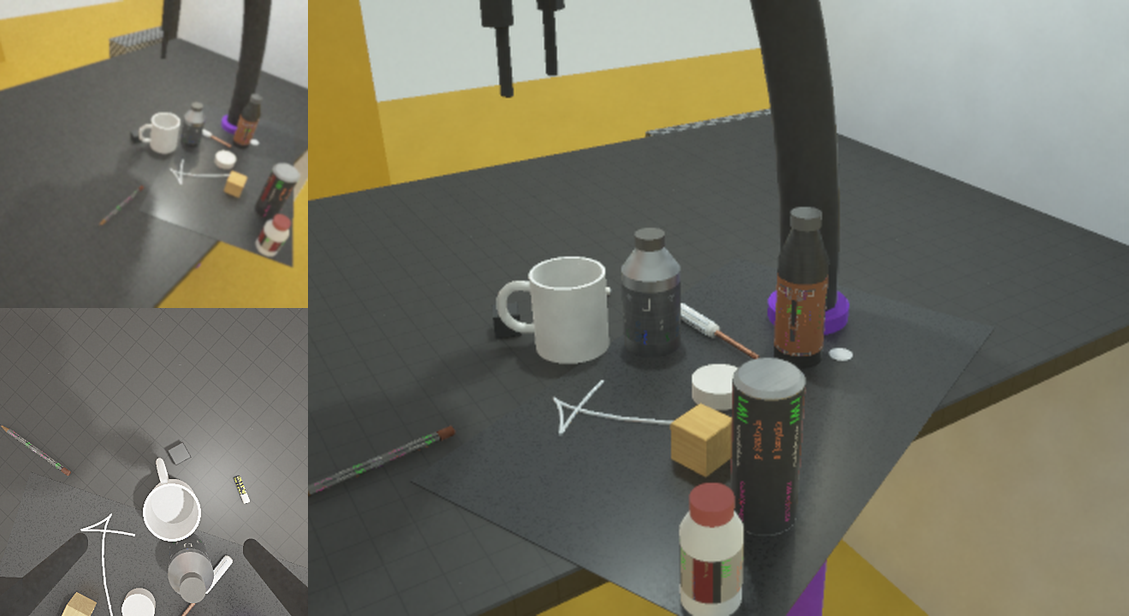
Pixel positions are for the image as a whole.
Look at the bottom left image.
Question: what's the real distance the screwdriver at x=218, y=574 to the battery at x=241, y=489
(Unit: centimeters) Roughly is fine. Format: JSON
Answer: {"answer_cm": 14}

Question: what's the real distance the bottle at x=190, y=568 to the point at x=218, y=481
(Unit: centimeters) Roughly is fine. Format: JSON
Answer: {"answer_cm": 16}

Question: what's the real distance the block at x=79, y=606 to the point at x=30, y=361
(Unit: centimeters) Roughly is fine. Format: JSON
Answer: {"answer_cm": 41}

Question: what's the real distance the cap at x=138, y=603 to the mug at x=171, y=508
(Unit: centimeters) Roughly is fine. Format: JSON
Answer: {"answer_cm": 16}

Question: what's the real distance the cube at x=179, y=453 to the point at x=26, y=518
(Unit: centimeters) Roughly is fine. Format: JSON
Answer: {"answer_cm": 29}

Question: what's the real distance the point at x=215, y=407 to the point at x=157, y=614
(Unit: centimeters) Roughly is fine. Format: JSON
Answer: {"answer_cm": 36}

